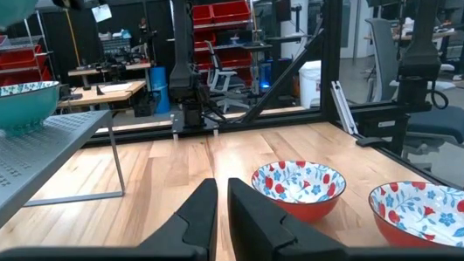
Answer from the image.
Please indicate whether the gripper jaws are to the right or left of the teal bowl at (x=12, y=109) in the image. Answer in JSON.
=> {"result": "right"}
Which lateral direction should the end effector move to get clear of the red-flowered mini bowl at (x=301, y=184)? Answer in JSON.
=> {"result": "left"}
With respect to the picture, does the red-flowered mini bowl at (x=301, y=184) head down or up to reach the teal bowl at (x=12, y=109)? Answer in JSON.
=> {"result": "up"}
